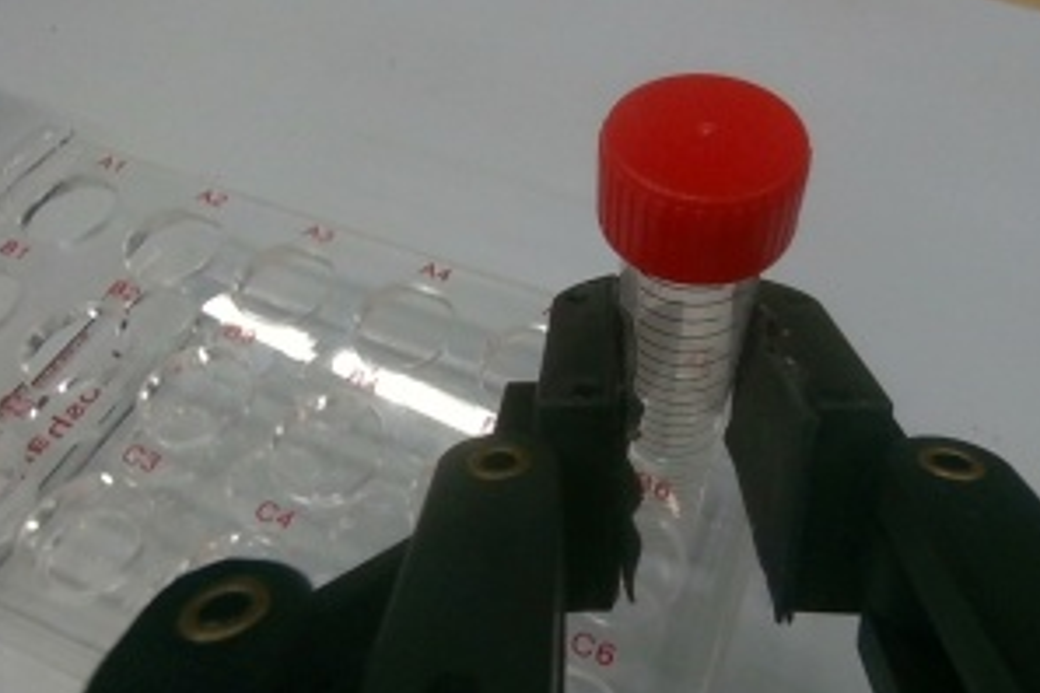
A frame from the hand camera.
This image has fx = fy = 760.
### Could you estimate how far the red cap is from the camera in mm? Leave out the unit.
59

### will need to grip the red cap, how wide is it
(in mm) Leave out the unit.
16

